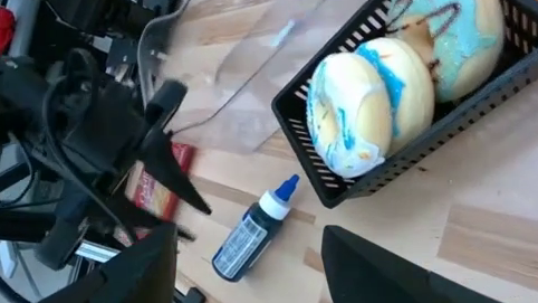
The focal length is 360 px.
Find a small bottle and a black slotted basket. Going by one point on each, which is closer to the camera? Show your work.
Small bottle: at (250, 237), depth: about 33.8 cm
Black slotted basket: at (537, 29), depth: about 18.5 cm
Compare the depths: 18.5 < 33.8
Answer: black slotted basket
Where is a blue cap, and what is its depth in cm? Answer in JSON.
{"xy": [285, 191], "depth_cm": 32.6}
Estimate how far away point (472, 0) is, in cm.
19.5
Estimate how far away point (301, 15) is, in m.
0.385
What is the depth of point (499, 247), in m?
0.221
